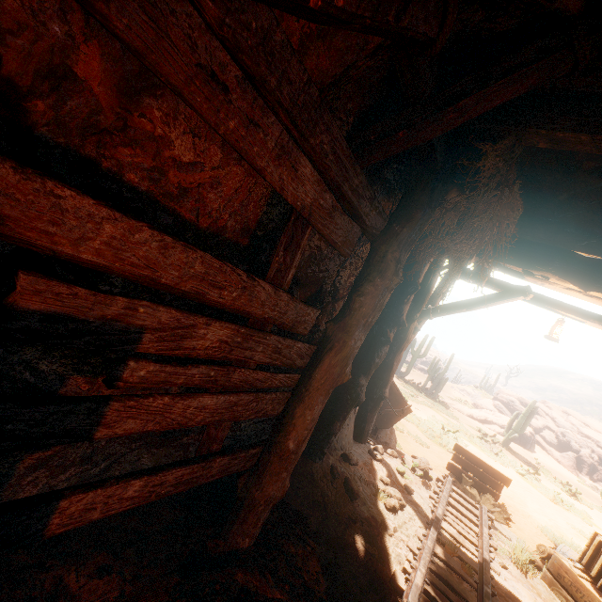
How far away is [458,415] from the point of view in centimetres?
2200

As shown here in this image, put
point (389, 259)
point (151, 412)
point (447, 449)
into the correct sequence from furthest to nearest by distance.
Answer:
point (447, 449)
point (389, 259)
point (151, 412)

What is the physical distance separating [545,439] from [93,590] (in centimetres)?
3467

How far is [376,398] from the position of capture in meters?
5.75

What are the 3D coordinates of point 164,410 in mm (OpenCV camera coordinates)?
(-756, 605, 1663)

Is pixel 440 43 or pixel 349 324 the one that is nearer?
pixel 440 43

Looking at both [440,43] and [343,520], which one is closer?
[440,43]

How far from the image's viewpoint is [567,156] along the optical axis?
242 centimetres

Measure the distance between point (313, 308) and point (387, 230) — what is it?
96 centimetres

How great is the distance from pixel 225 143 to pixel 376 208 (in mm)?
1317

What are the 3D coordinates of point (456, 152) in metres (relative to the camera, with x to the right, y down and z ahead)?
(1.30, -1.23, 2.51)

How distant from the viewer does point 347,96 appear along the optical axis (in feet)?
6.50

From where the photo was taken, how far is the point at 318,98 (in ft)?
4.98

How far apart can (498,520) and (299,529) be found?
205 inches

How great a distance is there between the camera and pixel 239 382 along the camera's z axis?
2.08 metres

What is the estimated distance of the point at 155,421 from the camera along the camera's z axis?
5.42 ft

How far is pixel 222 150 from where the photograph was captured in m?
1.57

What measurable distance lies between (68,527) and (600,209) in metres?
4.55

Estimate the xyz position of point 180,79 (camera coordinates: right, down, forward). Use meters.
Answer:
(-0.42, -0.77, 1.05)

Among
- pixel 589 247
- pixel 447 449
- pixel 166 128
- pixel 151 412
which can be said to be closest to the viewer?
pixel 166 128

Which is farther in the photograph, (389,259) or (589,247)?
(589,247)

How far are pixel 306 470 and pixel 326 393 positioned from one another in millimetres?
2180

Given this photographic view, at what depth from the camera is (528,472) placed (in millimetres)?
14867
